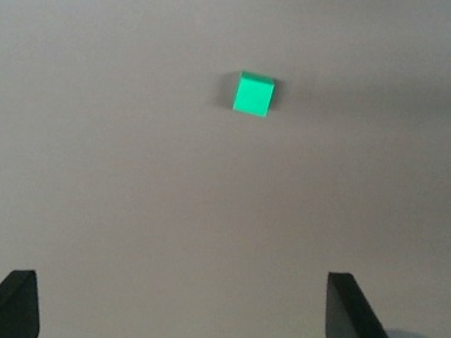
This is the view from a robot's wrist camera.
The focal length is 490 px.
**Question:** How big is the sideways gap from the hand to the green cube, and which way?
a: left by 2.0 inches
b: right by 2.0 inches
**Answer:** b

**Question:** How far in the gripper's pointing direction does the green cube lie beyond the fingertips?
a: 13.7 inches
b: 21.1 inches
**Answer:** a

